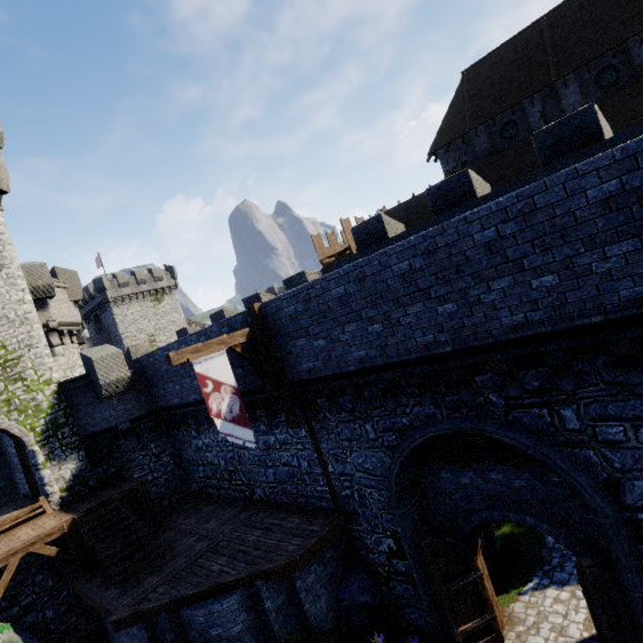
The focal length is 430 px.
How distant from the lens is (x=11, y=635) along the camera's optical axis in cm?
1229

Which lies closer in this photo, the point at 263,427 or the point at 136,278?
the point at 263,427

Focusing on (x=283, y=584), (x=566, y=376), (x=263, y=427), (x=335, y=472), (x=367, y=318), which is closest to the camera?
(x=566, y=376)

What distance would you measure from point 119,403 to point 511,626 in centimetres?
1618

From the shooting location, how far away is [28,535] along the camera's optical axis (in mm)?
13855

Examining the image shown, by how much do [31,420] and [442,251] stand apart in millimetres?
17163

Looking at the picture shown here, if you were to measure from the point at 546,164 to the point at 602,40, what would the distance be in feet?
84.2

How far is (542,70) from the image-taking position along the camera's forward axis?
32.0m

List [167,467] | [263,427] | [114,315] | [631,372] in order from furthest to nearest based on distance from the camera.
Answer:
1. [114,315]
2. [167,467]
3. [263,427]
4. [631,372]

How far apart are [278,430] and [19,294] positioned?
12.8 meters

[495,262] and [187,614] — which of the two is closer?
[495,262]

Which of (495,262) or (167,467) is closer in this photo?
(495,262)

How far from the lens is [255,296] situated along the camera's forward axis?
19434 mm

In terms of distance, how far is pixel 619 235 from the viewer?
7331 mm

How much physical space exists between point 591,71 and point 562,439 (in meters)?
30.8

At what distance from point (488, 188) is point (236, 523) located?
13.7 m

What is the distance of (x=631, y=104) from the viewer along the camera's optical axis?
27577 mm

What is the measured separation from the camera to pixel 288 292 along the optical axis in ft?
39.9

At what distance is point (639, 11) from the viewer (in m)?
28.5

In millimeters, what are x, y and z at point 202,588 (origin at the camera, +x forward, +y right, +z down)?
(11159, -3290, 7346)

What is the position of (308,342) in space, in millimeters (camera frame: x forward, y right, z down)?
(12092, -407, 615)

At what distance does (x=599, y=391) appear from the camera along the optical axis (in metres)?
8.41

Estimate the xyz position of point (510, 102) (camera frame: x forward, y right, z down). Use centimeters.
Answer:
(3306, 1345, -1579)
